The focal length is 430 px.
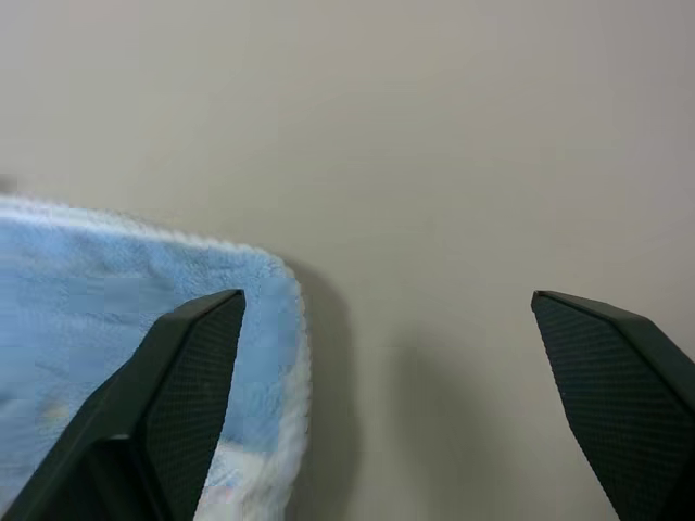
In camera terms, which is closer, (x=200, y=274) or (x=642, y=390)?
(x=642, y=390)

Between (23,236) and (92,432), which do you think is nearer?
(92,432)

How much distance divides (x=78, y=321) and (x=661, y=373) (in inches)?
6.80

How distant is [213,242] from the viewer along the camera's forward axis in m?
0.155

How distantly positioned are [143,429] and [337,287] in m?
0.115

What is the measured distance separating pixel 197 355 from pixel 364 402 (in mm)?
87

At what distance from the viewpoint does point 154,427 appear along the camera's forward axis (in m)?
0.058

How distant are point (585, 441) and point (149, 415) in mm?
77

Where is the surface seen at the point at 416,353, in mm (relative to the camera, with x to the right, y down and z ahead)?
(27, 33, 153)

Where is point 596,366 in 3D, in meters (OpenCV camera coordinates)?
(0.046, 0.019, 0.076)

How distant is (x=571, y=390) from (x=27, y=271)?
0.610 feet

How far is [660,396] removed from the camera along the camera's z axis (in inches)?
2.39

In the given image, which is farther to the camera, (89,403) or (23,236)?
(23,236)

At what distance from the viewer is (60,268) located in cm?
16.3

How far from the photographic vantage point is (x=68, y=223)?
16.3 centimetres

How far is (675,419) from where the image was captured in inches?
2.35

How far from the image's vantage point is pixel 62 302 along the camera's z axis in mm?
160

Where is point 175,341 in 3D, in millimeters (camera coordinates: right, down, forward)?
(-26, 13, 68)

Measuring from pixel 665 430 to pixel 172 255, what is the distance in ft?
0.481

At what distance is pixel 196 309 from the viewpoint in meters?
0.079

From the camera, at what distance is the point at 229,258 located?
154 millimetres
